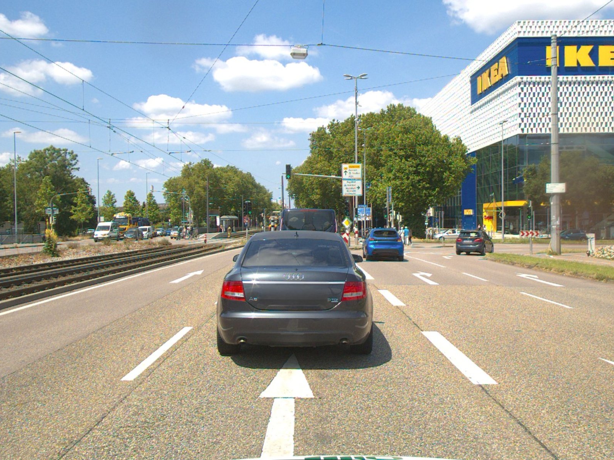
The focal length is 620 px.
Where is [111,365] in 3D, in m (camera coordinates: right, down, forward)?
(-2.10, 1.40, 6.74)

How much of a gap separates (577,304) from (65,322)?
9.57m

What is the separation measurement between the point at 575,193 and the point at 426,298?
7073 cm

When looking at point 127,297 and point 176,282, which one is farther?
point 176,282

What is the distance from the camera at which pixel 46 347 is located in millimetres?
7882

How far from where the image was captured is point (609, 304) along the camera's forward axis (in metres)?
12.5

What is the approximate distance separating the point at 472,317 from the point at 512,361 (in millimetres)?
3709

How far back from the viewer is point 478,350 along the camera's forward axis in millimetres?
7571

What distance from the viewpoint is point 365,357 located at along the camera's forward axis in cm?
691

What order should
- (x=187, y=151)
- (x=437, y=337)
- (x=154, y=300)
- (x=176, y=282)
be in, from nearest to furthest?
(x=437, y=337)
(x=154, y=300)
(x=176, y=282)
(x=187, y=151)

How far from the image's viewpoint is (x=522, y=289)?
15428 mm

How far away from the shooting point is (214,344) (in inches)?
316

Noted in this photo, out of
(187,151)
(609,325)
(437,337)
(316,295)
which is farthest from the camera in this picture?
(187,151)

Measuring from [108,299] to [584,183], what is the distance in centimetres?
7628

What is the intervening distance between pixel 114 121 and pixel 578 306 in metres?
28.5

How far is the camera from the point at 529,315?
35.3 ft

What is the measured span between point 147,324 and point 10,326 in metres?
2.05

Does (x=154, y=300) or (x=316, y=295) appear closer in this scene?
(x=316, y=295)

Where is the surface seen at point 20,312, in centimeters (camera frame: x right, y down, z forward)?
(-499, 137, 1092)

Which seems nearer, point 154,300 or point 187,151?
point 154,300

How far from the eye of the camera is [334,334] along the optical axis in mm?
6529

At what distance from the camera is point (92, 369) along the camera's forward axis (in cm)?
665

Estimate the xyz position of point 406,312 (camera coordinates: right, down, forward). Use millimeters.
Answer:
(1770, 1409, 10991)
